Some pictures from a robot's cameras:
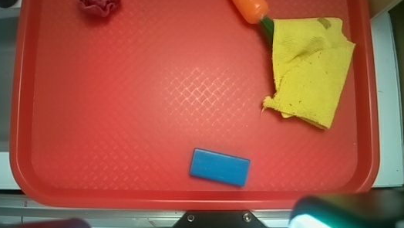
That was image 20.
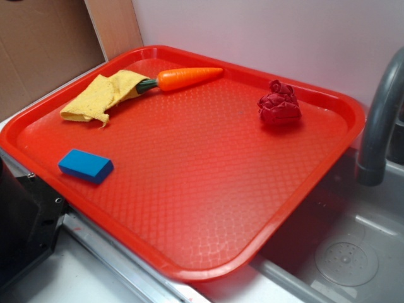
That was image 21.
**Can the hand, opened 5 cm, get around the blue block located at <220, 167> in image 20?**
yes

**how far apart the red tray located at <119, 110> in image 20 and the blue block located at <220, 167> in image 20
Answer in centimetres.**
13.0 cm

